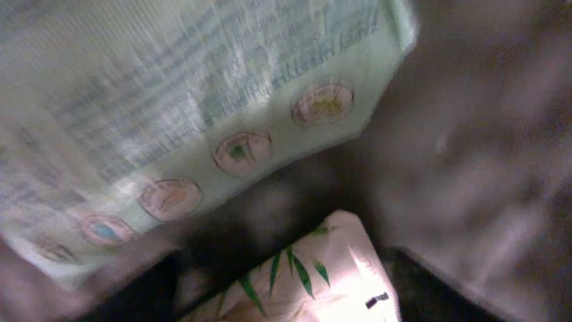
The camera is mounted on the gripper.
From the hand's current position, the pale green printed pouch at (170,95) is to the left.
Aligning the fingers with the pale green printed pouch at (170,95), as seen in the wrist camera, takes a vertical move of 60mm up.
